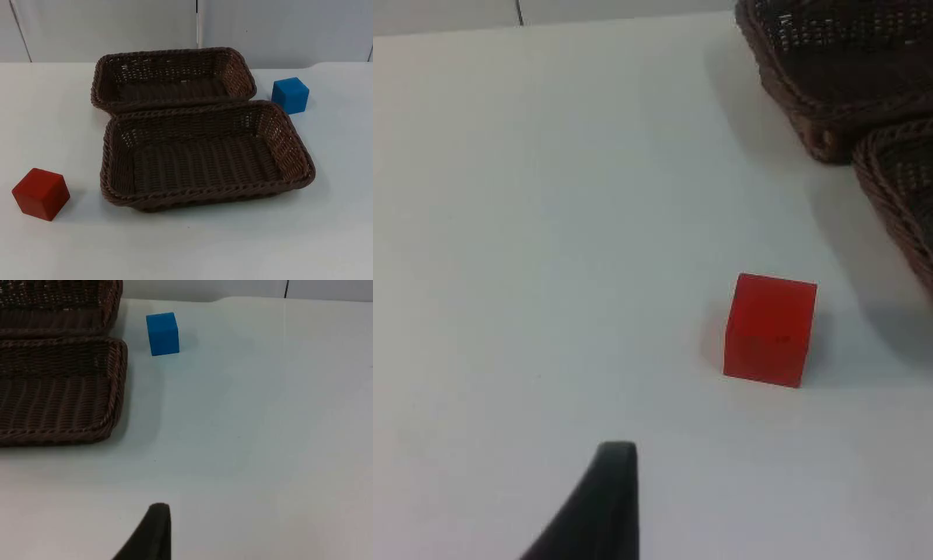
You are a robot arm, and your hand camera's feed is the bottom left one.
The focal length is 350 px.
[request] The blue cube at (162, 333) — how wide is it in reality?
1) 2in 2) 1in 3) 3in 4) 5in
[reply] 1)
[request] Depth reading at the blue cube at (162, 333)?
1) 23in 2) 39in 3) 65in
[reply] 1)
